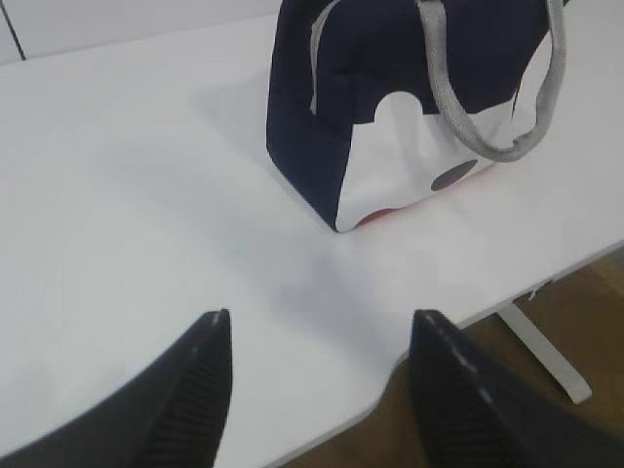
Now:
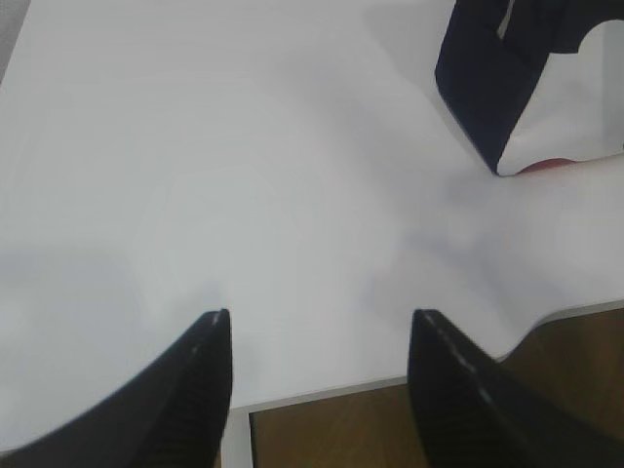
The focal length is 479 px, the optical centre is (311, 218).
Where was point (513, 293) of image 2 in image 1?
[370, 339]
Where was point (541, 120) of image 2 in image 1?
[361, 180]
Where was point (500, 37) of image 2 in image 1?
[314, 114]
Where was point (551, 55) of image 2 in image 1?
[354, 125]
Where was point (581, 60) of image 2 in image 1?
[378, 127]
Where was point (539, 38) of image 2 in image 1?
[342, 113]
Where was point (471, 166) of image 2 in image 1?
[314, 227]
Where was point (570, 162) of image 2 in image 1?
[394, 210]
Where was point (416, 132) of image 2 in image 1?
[260, 204]
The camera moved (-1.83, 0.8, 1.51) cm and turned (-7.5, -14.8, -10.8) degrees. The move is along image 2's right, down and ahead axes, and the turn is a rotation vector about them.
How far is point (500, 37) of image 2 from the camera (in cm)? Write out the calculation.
Same point in image 1: (314, 114)
Lens distortion: small
Corrected for the turn = (314, 114) rotated by (7.5, 14.8, 10.8) degrees = (471, 55)
Parallax in x = 471 - 500 = -29 px
Pixels from centre = 471 - 311 = 160 px
Depth = (focal length × move right - pixels from centre × move ahead) / parallax = (479 × (-1.83) - 160 × 1.51) / (-29) = (-876.57 - 241.6) / (-29) = -1118.17 / (-29) = 38.6 cm
